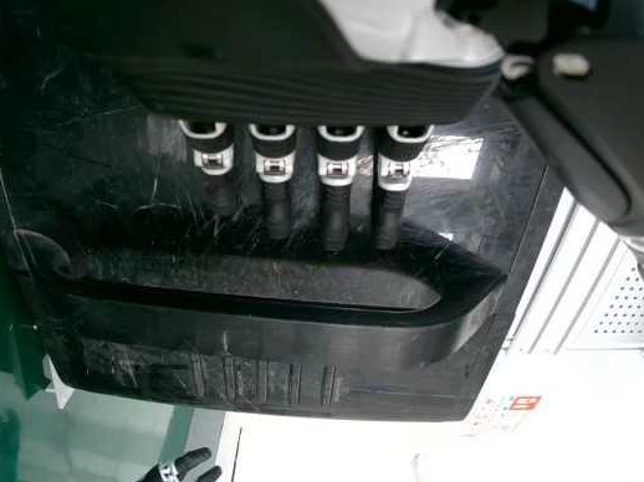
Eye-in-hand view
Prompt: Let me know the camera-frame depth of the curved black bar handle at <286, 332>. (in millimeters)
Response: 169 mm from the camera.

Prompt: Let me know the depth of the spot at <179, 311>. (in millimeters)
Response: 166 mm from the camera.

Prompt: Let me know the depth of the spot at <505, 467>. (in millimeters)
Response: 1221 mm from the camera.

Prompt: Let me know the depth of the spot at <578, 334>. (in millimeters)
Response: 804 mm from the camera.

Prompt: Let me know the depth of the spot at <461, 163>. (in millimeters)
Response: 170 mm from the camera.

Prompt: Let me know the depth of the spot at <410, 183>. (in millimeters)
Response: 174 mm from the camera.

